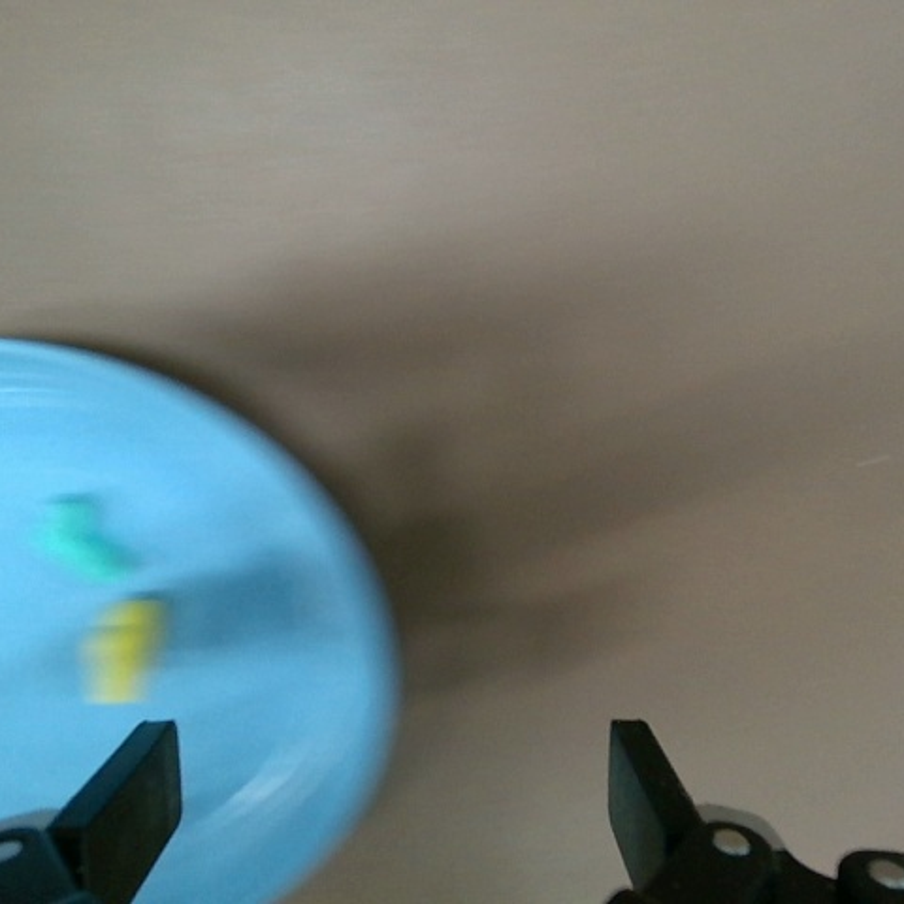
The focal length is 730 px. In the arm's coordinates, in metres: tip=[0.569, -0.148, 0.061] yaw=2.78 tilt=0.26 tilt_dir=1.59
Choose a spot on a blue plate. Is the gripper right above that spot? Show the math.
Blue plate: pixel (29, 488)
Where the gripper would land: (387, 586)
Offset right in the picture ~ -0.099 m
Offset up in the picture ~ 0.042 m
Picture right, in the arm's axes = (cos(yaw), sin(yaw)) = (cos(2.78), sin(2.78)) = (-0.935, 0.354)
Picture up, in the arm's axes = (-sin(yaw), cos(yaw)) = (-0.354, -0.935)
Move = offset right * picture right + offset up * picture up = -0.099 * (-0.935, 0.354) + 0.042 * (-0.354, -0.935) = (0.078, -0.074) m
Target = tip + move = (0.569, -0.148) + (0.078, -0.074) = (0.647, -0.222) m
Length of the move = sqrt(0.078**2 + (-0.074)**2) = 0.108 m
Lined up (within 0.02 m)? 0.108 >= 0.02, so no
